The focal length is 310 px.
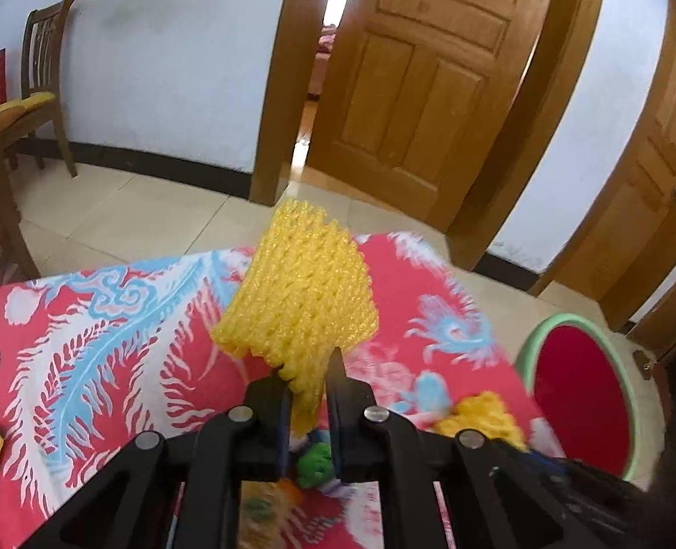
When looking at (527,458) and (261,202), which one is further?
(261,202)

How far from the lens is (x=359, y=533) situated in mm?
118

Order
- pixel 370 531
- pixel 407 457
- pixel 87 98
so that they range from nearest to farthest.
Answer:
pixel 407 457 → pixel 370 531 → pixel 87 98

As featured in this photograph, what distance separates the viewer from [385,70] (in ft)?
3.558

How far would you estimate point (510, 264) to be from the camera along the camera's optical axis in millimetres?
1213

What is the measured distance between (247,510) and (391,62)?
1.394m

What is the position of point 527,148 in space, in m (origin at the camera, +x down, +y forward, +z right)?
(-0.436, 0.867, 0.672)

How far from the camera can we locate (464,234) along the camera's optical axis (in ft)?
4.025

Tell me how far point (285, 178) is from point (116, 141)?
82.3cm

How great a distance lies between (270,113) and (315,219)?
3.225 feet

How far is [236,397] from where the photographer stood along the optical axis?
0.154 meters

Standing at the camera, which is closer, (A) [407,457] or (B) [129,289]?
(A) [407,457]

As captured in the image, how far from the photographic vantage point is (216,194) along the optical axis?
1.184 m

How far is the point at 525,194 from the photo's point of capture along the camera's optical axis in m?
0.990

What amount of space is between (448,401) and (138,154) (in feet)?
4.723

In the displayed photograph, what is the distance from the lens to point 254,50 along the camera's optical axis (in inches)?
30.62

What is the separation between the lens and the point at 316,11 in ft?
2.457

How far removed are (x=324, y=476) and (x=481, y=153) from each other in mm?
1312

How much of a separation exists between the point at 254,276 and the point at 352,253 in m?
0.046

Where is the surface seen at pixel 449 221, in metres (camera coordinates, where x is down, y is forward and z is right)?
(-0.247, 1.359, 0.525)

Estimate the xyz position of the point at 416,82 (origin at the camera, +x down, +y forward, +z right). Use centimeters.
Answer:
(-78.8, 106.6, 34.0)

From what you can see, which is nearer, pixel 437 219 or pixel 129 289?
pixel 129 289

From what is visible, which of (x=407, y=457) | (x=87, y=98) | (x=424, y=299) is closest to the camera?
(x=407, y=457)
